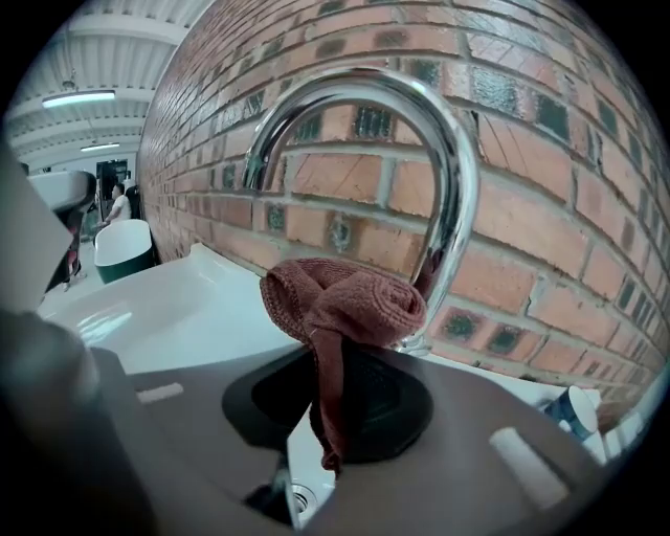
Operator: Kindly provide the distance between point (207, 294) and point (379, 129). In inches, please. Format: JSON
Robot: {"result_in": 15.2}
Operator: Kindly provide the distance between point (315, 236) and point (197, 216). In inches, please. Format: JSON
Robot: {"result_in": 15.6}
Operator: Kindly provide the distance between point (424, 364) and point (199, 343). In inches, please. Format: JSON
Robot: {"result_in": 12.1}
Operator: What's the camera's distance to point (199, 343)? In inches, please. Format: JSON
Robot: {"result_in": 7.8}
